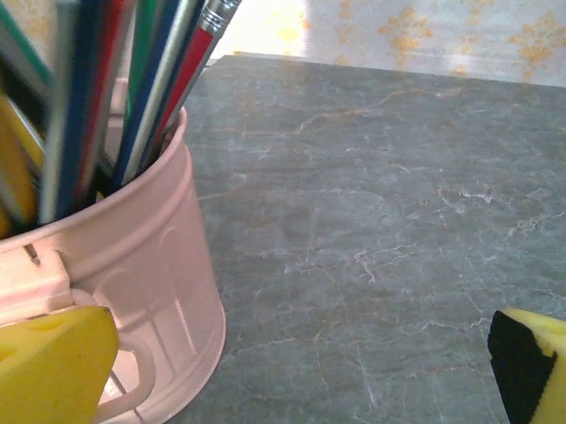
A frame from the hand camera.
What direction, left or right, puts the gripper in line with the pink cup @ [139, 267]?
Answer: From what I can see, left.
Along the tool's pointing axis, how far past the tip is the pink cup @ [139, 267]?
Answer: 0.016 m along the approach axis.
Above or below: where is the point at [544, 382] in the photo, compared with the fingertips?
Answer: The point at [544, 382] appears below the fingertips in the photo.
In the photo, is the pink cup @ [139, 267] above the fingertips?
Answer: Yes.
